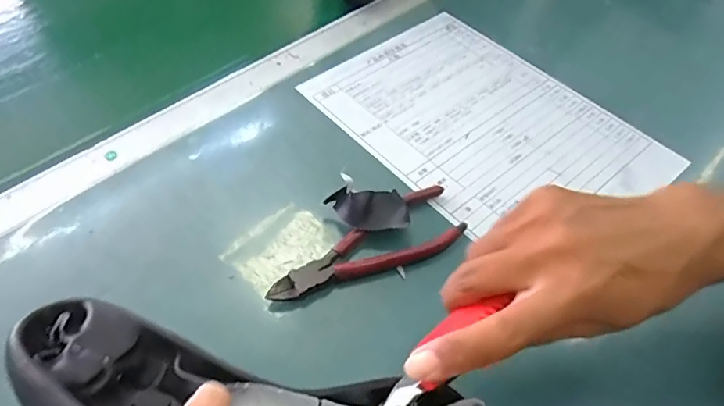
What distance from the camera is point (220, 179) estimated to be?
16.28 inches

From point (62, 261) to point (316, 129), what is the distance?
223mm

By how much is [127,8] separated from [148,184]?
121.1cm

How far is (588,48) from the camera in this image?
2.367ft

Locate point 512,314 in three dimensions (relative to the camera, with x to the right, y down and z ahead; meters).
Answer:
(0.062, 0.046, 0.209)

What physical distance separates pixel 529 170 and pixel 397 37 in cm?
20.6

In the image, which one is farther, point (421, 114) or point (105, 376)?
point (421, 114)

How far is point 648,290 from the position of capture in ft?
0.727

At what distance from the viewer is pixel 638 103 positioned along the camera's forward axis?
2.448 feet

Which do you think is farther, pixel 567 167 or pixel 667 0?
pixel 667 0

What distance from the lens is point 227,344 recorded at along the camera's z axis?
1.079 ft

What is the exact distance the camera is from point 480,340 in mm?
208

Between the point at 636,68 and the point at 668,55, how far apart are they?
0.136 feet

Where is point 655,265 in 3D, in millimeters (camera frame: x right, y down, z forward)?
(130, 28, 225)

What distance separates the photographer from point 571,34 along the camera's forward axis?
71.8 centimetres

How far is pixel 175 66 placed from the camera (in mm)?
1542

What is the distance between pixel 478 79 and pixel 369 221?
0.214m

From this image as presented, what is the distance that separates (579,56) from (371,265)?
21.43 inches

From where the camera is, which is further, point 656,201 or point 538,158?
point 538,158

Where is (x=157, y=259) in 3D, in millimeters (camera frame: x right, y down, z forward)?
(-146, 41, 362)

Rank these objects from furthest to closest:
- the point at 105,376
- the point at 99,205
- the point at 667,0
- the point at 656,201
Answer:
the point at 667,0
the point at 99,205
the point at 656,201
the point at 105,376

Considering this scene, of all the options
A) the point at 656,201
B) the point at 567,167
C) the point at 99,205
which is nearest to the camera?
the point at 656,201

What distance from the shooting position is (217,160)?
0.425m
